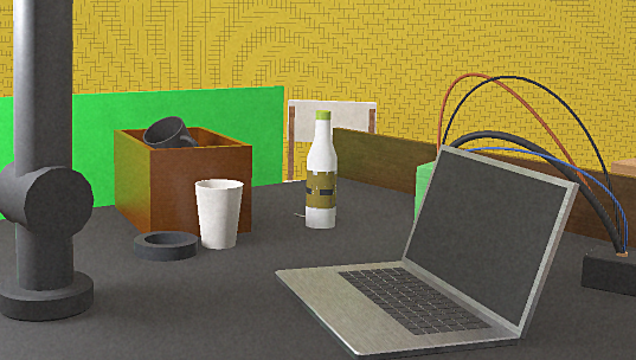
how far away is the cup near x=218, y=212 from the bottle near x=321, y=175 0.26 m.
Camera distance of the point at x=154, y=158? 1.40 m.
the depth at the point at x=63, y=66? 1.01 m.
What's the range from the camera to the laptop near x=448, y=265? 1.20 m.
